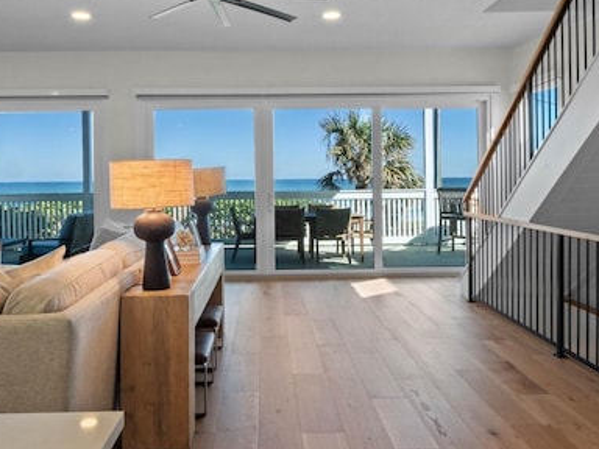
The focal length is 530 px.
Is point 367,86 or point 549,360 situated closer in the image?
point 549,360

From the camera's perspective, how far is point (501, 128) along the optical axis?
4.32 meters

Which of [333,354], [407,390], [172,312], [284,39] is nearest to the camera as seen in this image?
[172,312]

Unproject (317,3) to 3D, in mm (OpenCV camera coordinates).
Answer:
(152, -1897, 4397)

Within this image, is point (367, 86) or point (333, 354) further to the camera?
point (367, 86)

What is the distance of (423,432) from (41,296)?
6.01 feet

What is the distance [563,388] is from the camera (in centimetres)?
318

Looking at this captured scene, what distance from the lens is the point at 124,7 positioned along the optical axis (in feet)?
14.2

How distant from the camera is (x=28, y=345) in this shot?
1972 millimetres

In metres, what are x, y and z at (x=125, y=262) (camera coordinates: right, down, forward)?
(-0.98, 0.21, 2.97)

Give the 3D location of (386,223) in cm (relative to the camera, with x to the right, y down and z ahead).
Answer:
(104, -2, 648)

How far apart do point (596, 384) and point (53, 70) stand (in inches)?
233

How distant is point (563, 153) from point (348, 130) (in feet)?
10.1

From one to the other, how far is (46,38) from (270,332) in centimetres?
383

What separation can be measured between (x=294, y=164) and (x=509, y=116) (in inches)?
106

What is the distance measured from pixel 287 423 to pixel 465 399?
996 millimetres

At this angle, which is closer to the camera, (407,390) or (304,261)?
(407,390)

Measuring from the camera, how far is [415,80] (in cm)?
618

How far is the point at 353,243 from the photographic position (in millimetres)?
6463

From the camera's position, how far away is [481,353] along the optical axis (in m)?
3.77

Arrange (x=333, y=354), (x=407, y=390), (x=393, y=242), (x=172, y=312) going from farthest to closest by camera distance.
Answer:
(x=393, y=242) > (x=333, y=354) > (x=407, y=390) > (x=172, y=312)

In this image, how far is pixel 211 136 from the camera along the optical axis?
6.17m

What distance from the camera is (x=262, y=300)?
5.28 metres
